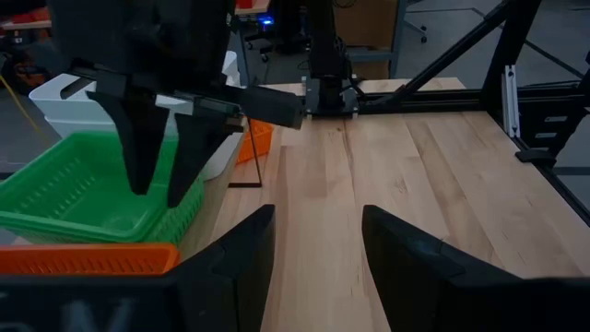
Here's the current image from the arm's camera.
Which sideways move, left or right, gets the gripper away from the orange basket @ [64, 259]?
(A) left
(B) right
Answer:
B
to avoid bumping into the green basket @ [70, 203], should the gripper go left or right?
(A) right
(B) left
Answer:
A
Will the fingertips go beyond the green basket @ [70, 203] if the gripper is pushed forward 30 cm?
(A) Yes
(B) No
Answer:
A
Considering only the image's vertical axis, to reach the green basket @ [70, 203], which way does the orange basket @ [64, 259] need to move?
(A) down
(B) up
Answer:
B
